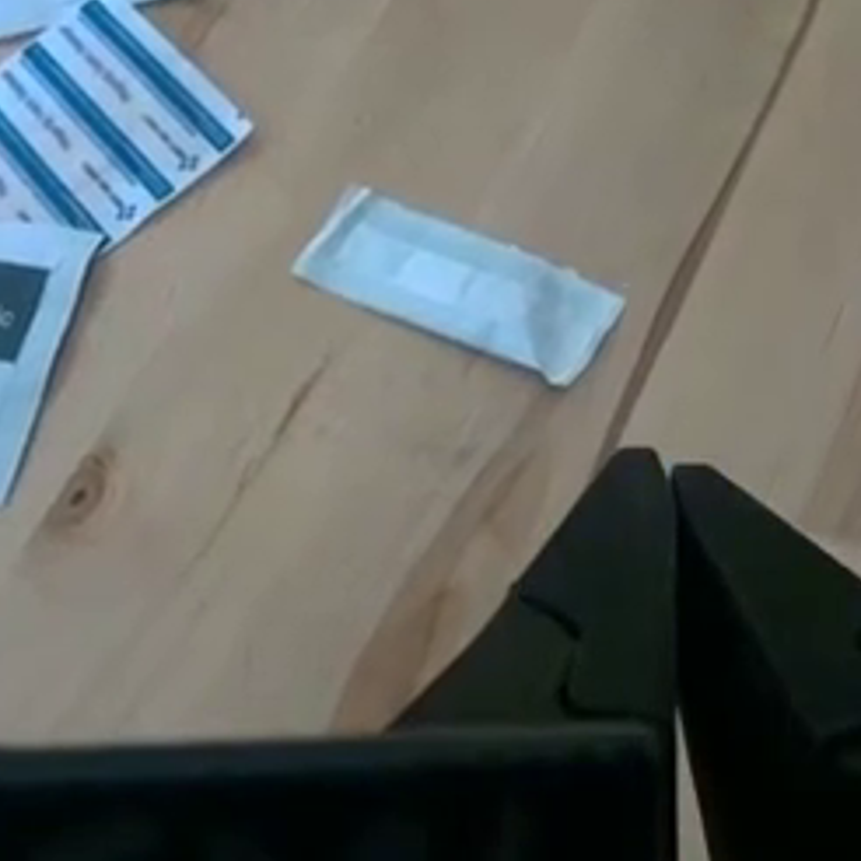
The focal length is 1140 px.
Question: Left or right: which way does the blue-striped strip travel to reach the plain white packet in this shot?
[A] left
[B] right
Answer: B

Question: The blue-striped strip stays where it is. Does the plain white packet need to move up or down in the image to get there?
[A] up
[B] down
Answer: A

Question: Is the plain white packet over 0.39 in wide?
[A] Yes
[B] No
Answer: A

